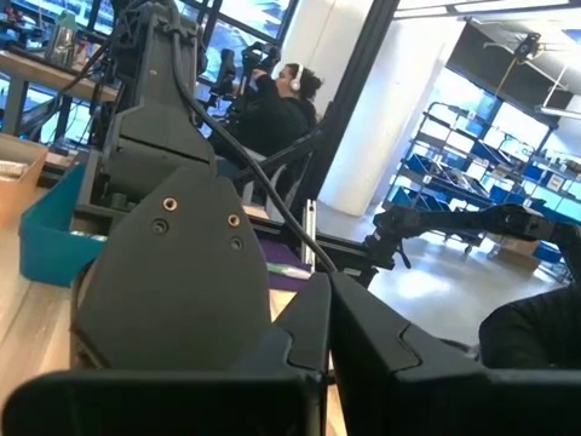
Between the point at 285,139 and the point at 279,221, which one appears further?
the point at 285,139

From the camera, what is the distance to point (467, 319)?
338.4 centimetres

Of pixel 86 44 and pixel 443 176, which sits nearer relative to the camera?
pixel 86 44

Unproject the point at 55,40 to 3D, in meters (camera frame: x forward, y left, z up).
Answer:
(1.863, 1.112, 0.838)

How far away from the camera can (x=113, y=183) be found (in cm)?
20.4

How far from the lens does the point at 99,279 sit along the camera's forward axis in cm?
12.1

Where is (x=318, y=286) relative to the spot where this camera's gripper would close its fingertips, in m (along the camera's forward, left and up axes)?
(-0.015, 0.005, 0.004)

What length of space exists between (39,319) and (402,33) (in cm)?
511.6

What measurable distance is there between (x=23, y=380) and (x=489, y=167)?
5.985 metres

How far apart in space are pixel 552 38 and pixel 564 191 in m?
2.026

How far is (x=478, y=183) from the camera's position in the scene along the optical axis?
17.920 ft

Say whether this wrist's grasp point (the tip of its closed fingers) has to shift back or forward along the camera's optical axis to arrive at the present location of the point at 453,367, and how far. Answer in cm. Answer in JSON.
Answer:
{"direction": "back", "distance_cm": 5.2}

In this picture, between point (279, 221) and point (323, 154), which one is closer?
point (323, 154)

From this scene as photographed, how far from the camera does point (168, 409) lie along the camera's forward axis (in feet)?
0.114

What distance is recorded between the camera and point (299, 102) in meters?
2.366

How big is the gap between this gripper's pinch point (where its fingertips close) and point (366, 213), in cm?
536.3

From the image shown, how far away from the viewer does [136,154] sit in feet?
0.713

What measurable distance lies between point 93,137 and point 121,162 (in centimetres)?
46.9

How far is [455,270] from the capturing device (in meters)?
4.745

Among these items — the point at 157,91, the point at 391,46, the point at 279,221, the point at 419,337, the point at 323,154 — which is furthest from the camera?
the point at 391,46

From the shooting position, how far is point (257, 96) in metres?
2.219

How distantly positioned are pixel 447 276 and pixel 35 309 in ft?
14.605

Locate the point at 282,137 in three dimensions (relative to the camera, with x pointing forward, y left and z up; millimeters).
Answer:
(2271, 44, 464)

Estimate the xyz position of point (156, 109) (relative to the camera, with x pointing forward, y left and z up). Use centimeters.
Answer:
(25.6, 8.7, 7.0)

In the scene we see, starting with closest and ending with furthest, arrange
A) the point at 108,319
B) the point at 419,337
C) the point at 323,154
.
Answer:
1. the point at 419,337
2. the point at 108,319
3. the point at 323,154

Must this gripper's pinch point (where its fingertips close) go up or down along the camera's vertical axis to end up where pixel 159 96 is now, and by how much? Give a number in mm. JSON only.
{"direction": "up", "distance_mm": 102}

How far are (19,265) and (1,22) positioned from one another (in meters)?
4.141
